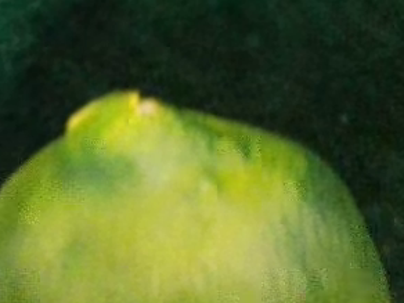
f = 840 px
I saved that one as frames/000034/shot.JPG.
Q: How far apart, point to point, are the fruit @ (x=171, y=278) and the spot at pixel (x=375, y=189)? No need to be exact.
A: 6 centimetres
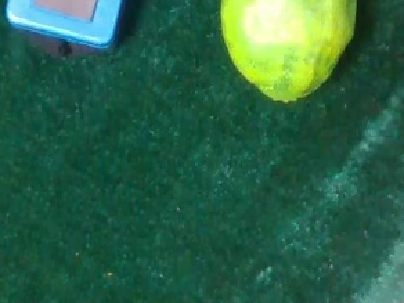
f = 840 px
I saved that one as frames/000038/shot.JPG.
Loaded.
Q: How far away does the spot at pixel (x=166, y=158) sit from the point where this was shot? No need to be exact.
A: 44 centimetres
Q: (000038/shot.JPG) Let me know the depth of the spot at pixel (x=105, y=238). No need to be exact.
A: 44 centimetres
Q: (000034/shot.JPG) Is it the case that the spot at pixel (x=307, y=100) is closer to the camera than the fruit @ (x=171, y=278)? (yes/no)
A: no
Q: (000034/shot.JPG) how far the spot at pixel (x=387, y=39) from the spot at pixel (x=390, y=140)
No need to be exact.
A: 2 centimetres
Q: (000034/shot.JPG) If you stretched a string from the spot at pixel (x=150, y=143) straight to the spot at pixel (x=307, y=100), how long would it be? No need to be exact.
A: 5 centimetres
